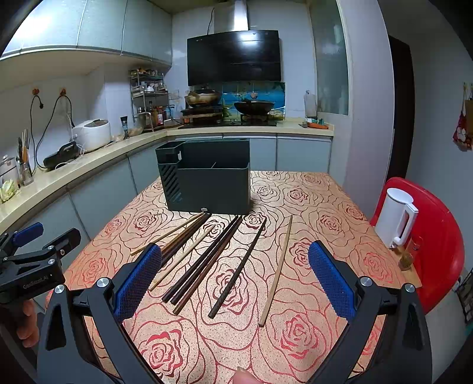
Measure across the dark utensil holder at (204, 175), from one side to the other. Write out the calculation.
Physical size ≈ 16.4 cm
Edges: (202, 140), (203, 210)
Apparent size = sqrt((203 - 202)^2 + (210 - 140)^2) = 70 px
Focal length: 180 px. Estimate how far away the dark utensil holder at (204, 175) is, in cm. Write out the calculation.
Depth = focal length * physical size / apparent size = 180 * 16.4 / 70 = 42.2 cm
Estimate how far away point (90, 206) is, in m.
0.635
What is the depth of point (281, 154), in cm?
118.7
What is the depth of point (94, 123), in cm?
86.1
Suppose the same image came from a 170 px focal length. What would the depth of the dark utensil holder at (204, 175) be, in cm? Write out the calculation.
Depth = focal length * physical size / apparent size = 170 * 16.4 / 70 = 39.8 cm
